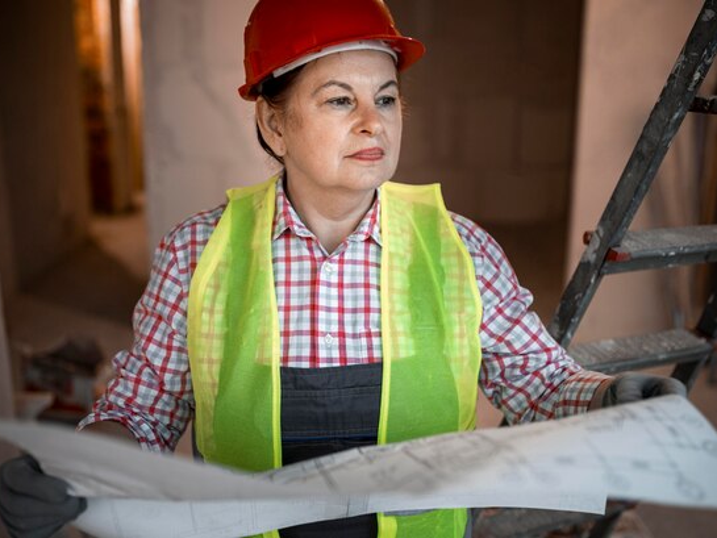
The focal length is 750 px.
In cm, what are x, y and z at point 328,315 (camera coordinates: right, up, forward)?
(-6, -8, 138)

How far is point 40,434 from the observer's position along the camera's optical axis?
0.90 metres

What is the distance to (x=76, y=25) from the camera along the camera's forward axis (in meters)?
7.48

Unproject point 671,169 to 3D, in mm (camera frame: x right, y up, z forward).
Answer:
(1658, 530, 3986)

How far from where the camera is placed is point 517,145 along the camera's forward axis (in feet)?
24.2

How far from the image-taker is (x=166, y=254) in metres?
1.46

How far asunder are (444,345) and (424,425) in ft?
0.49

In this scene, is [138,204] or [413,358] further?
[138,204]

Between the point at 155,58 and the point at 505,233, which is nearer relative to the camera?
the point at 155,58

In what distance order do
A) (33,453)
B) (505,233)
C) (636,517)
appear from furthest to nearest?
(505,233) → (636,517) → (33,453)

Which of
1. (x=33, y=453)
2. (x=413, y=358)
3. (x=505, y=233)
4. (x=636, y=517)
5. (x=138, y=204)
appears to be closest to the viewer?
(x=33, y=453)

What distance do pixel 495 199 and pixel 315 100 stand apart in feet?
20.6

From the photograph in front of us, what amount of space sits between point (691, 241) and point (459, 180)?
19.0 feet

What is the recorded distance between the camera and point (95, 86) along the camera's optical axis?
7.94 m

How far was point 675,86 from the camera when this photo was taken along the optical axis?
1.50 metres

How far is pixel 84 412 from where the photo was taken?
3253 mm

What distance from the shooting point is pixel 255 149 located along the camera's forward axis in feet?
12.3

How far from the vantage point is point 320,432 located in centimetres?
136

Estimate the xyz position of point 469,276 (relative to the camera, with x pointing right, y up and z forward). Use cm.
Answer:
(21, -1, 141)

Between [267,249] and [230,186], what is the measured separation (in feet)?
8.23

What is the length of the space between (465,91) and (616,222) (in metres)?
5.99

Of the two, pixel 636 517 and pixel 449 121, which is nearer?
pixel 636 517

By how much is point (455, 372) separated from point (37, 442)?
74 cm
